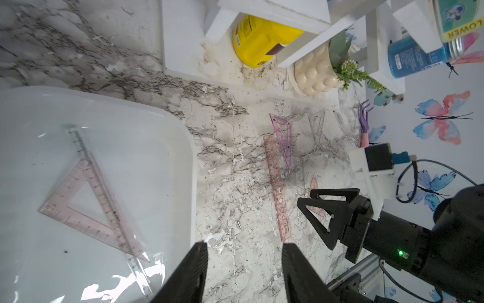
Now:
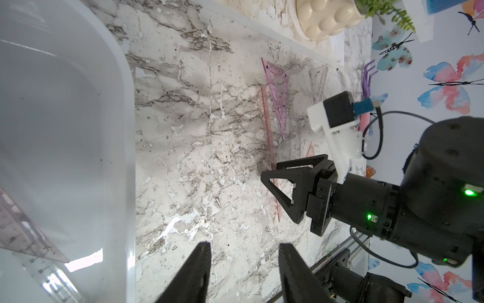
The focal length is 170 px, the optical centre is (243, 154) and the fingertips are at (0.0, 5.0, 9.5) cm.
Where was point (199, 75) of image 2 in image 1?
[226, 133]
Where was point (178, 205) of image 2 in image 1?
[211, 226]
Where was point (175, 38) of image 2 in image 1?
[212, 112]
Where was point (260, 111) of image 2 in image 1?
[269, 153]
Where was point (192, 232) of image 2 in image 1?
[220, 248]
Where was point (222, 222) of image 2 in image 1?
[242, 241]
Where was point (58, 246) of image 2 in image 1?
[144, 251]
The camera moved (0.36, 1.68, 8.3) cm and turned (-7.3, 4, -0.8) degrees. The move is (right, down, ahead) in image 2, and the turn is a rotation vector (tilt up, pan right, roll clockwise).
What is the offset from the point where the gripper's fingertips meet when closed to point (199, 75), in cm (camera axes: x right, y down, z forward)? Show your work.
In image 1: (226, 133)
Lens distortion: small, but non-square pixels can throw off triangulation
Depth by eye ~ 20.6 cm
Right of the camera ~ -5.4 cm
Down from the camera ~ -9.0 cm
Offset = (right, down, depth) - fingertips = (-5.4, -9.0, 20.6) - (0.0, 5.0, 9.5) = (-5.4, -14.0, 11.1) cm
Would closing now pinch that exact spot? no
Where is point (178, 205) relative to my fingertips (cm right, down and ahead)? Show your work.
In image 1: (211, 226)
Lens distortion: small
With the camera's turn undone = (211, 226) rotated by (7.3, -4, 0.8) degrees = (199, 202)
Disparity in x = 199 - 178 = 21 px
Pixels from centre = 199 - 243 = -44 px
Depth = (focal length * move right - pixels from centre * move ahead) / disparity = (170 * 0.36 - (-44) * 8.3) / 21 = (61.2 - (-365.2)) / 21 = 426.4 / 21 = 20.3 cm
Right of the camera ~ -7.9 cm
Down from the camera ~ 5.7 cm
Offset = (right, down, depth) - fingertips = (-7.9, 5.7, 20.3) - (0.0, 5.0, 9.5) = (-7.9, 0.7, 10.8) cm
Would closing now pinch that exact spot? no
